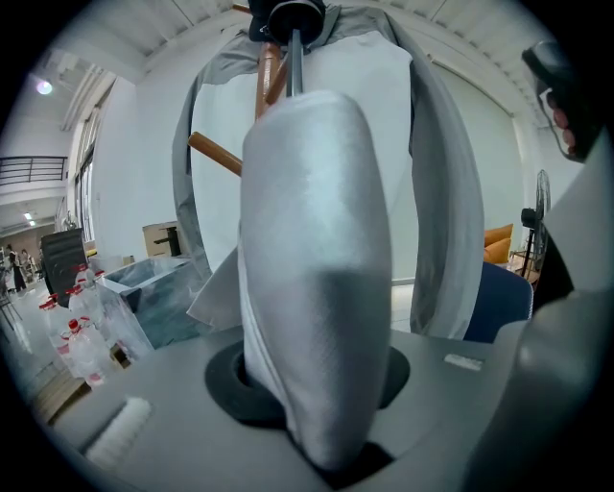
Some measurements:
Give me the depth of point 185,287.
0.509 metres
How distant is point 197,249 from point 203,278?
0.079 metres
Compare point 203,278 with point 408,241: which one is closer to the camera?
Point 203,278
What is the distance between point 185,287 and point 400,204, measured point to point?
1.285 metres
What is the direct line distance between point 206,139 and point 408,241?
1.133 metres
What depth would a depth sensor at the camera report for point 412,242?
0.894 metres
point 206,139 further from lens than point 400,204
No
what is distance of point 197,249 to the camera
0.295 metres
